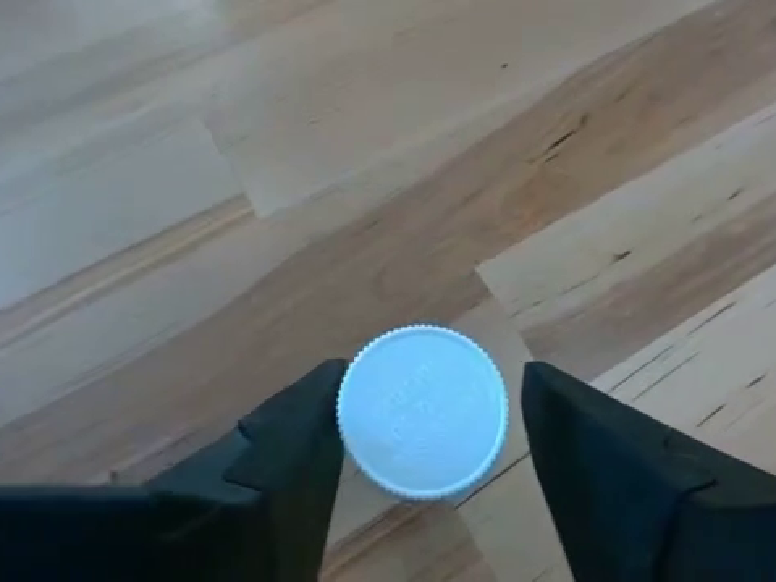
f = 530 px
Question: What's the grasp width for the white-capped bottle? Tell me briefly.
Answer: About 2.6 cm across.

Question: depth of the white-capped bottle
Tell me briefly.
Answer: 8.1 cm.

